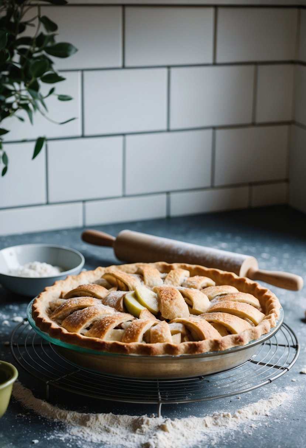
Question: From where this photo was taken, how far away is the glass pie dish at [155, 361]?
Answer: 87.9cm

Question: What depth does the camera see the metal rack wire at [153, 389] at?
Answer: 95.1cm

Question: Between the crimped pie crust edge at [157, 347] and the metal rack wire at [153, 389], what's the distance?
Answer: 8.7cm

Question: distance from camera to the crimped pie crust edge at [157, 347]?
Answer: 88.2cm

